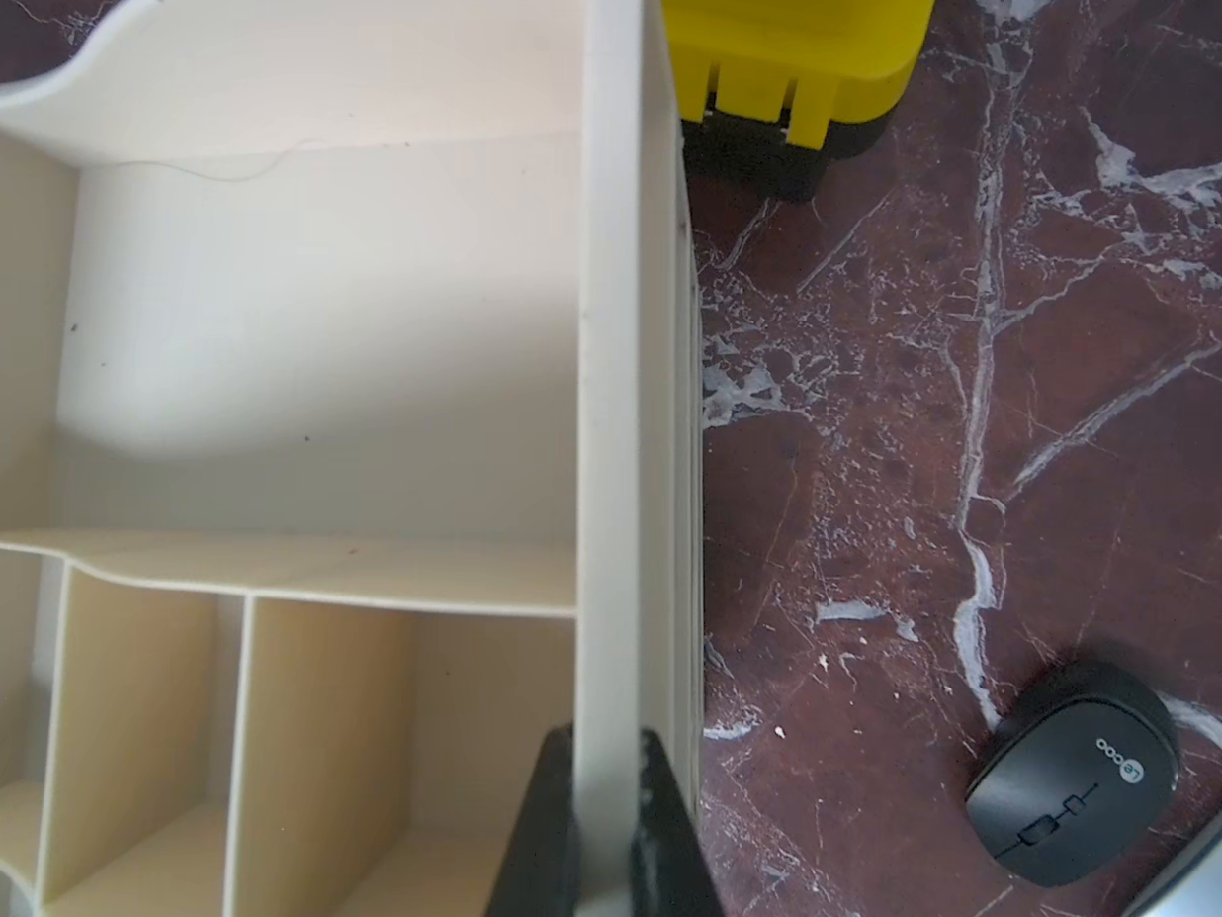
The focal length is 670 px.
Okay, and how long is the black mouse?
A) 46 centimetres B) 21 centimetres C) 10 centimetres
C
